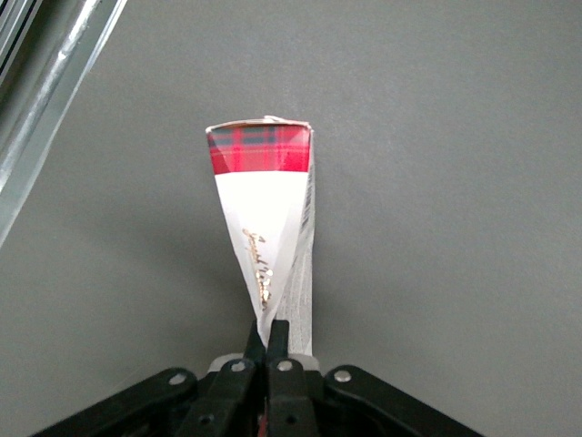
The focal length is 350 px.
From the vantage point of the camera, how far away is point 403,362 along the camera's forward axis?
26.6cm

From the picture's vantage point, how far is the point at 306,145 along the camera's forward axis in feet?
0.491

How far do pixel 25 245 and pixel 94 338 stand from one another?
0.085 metres

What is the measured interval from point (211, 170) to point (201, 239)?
1.97 inches

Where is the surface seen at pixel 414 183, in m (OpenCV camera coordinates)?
(0.085, -0.028, 0.248)

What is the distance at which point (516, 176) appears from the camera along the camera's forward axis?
247 millimetres

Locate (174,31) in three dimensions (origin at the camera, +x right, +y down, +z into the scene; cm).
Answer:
(-8.0, -12.8, 23.5)

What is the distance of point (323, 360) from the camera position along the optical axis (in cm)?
26.6

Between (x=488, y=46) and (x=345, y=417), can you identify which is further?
(x=488, y=46)

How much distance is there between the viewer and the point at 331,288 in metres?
0.259

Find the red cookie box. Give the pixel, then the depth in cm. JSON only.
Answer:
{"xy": [264, 219], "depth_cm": 14.7}

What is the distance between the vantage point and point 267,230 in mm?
147

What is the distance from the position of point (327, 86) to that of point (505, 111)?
12.3cm

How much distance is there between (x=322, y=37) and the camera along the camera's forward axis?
0.769 ft

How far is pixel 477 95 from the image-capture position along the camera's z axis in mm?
239

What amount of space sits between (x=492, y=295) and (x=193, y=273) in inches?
8.69

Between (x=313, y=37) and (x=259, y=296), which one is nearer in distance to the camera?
(x=259, y=296)

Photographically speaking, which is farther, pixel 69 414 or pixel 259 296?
pixel 69 414
